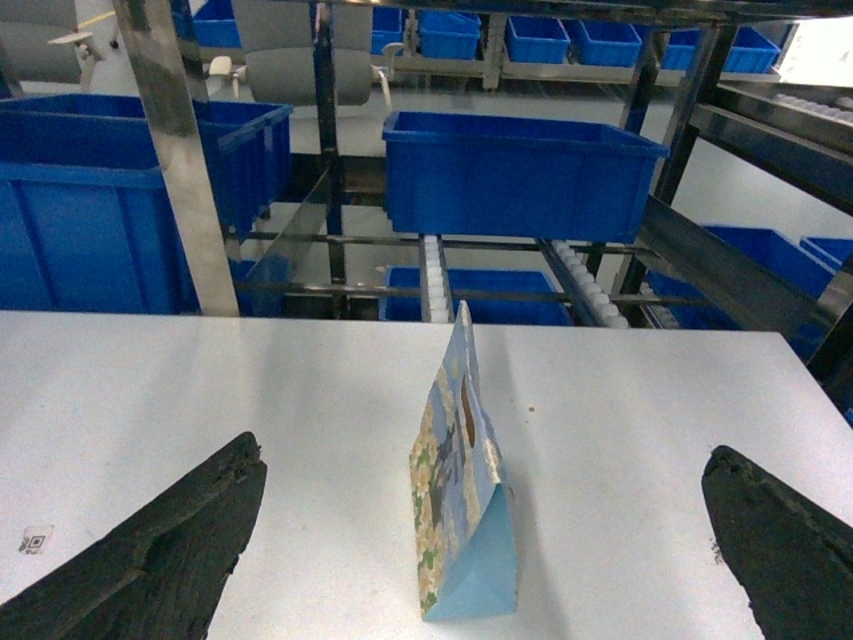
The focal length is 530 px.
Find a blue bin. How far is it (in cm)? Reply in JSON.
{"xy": [576, 176], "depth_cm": 89.2}
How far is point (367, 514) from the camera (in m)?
0.37
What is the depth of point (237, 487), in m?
0.09
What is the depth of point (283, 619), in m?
0.31
